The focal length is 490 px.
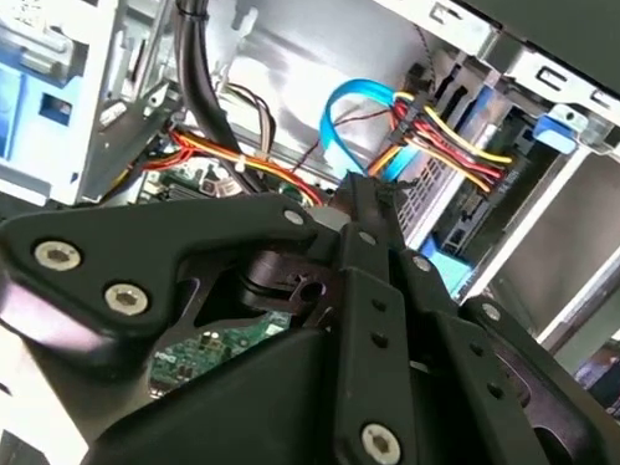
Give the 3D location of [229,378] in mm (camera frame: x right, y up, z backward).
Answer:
(-12, -21, -71)

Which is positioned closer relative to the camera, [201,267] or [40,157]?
[201,267]

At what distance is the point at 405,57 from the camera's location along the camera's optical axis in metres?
0.336

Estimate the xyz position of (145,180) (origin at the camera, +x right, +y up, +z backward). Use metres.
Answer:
(-0.117, 0.037, -0.355)

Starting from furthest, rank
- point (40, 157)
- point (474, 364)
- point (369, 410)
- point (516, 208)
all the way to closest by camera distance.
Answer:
point (516, 208) > point (40, 157) > point (474, 364) > point (369, 410)

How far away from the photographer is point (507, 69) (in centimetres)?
17.8

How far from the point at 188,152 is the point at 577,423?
27.8cm

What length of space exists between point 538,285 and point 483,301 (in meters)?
0.194

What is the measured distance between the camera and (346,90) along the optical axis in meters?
0.223

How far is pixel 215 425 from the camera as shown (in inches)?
2.50

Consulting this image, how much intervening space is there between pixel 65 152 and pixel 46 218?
12.9 cm

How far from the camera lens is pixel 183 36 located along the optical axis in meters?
0.205

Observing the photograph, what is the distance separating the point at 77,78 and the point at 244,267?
0.116m

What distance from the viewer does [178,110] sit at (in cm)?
32.4

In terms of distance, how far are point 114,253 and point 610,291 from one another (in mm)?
224

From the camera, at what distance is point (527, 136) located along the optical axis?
206 millimetres

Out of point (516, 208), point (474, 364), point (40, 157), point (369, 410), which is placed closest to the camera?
point (369, 410)

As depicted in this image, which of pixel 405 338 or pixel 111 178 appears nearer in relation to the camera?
pixel 405 338

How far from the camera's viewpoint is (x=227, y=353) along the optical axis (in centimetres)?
44.5

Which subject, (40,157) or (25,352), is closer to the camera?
(25,352)

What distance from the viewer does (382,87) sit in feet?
0.762

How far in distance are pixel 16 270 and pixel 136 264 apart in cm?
1.6

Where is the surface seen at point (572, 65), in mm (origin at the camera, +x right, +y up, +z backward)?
(95, 60, -174)
